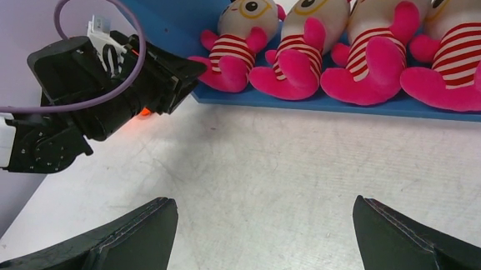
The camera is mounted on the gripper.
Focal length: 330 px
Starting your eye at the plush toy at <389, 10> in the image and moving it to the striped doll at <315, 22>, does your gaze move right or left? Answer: left
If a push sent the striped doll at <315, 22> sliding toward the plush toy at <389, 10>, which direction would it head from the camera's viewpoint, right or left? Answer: right
